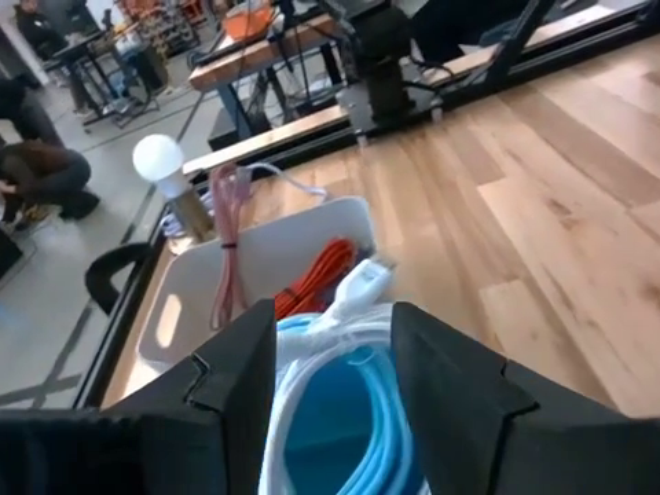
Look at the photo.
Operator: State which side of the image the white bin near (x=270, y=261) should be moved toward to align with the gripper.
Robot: right
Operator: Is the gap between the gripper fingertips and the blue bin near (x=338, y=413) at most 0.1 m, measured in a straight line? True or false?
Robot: false
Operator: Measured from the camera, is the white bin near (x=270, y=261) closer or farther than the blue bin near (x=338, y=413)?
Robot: farther
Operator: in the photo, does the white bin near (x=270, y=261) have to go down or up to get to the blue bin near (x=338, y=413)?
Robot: down
